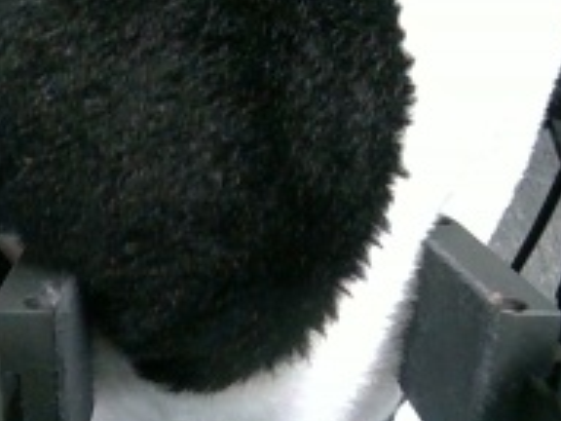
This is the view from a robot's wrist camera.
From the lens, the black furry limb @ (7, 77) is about 6.7 centimeters away.
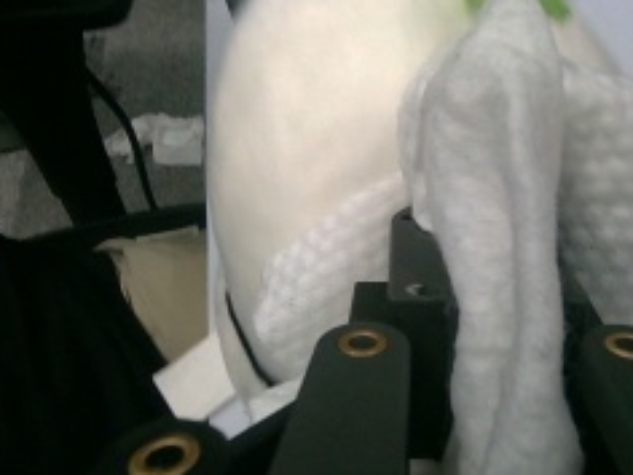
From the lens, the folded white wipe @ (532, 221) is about 7.5 centimeters away.
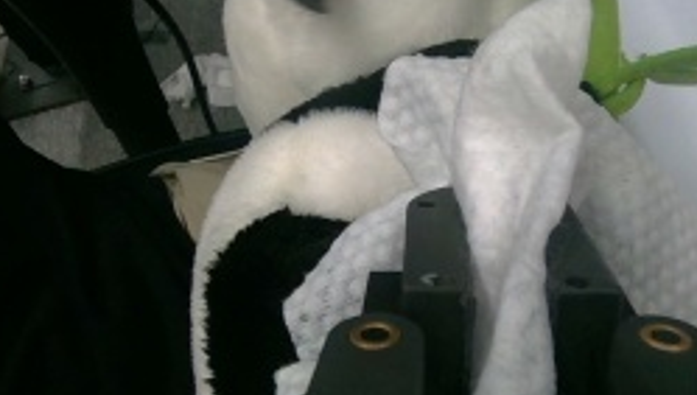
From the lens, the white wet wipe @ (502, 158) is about 9.2 centimeters away.
